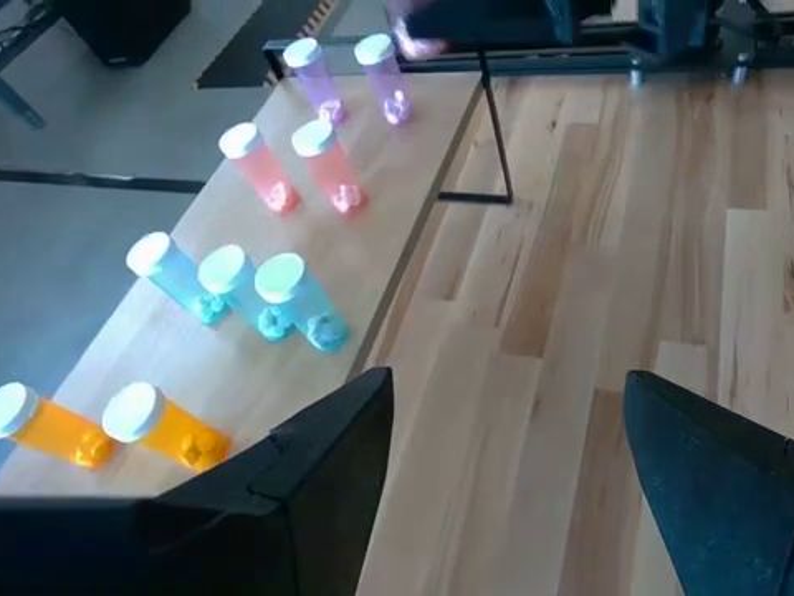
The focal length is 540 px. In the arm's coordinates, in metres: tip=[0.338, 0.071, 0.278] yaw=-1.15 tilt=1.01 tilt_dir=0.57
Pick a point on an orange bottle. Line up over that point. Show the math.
Orange bottle: pixel (20, 416)
Spot straight below the gripper: below the picture
Error right in the picture ≈ -0.251 m
Error up in the picture ≈ 0.059 m
Picture right, in the arm's axes = (cos(yaw), sin(yaw)) = (cos(-1.15), sin(-1.15)) = (0.408, -0.913)
Picture up, in the arm's axes = (-sin(yaw), cos(yaw)) = (0.913, 0.408)
Move = error right × picture right + error up × picture up = -0.251 × (0.408, -0.913) + 0.059 × (0.913, 0.408) = (-0.049, 0.253) m
New position = tip + move = (0.338, 0.071) + (-0.049, 0.253) = (0.289, 0.324) m
Distance to move = √((-0.049)² + 0.253²) = 0.258 m
Lined up to begin with (within 0.02 m)? 0.258 ≥ 0.02, so no
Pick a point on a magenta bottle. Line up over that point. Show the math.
Magenta bottle: pixel (303, 55)
Spot straight below the gripper: below the picture
Error right in the picture ≈ -0.153 m
Error up in the picture ≈ 0.329 m
Picture right, in the arm's axes = (cos(yaw), sin(yaw)) = (cos(-1.15), sin(-1.15)) = (0.408, -0.913)
Picture up, in the arm's axes = (-sin(yaw), cos(yaw)) = (0.913, 0.408)
Move = error right × picture right + error up × picture up = -0.153 × (0.408, -0.913) + 0.329 × (0.913, 0.408) = (0.238, 0.274) m
New position = tip + move = (0.338, 0.071) + (0.238, 0.274) = (0.576, 0.345) m
Distance to move = √(0.238² + 0.274²) = 0.363 m
Lined up to begin with (within 0.02 m)? 0.363 ≥ 0.02, so no
